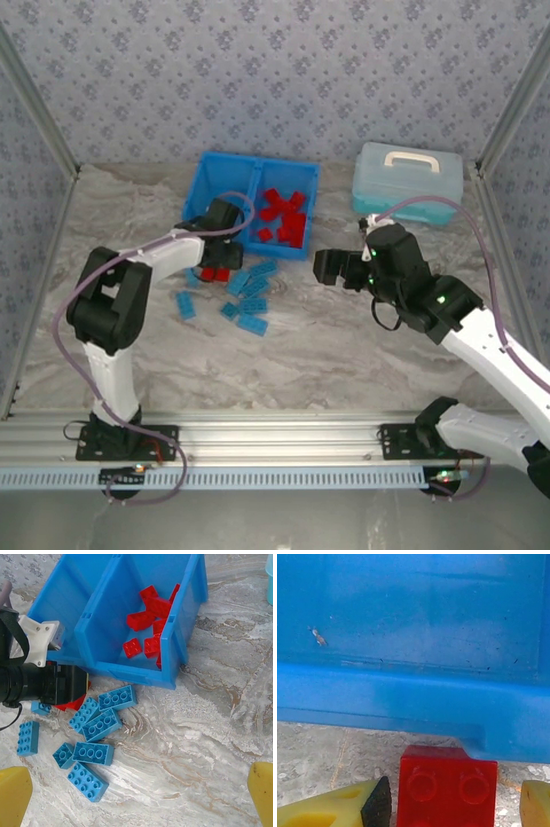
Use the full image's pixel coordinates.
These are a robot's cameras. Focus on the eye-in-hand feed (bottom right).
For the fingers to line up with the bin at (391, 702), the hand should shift 0.5 inches to the left.
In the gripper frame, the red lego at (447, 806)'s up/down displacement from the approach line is 0.2 inches down.
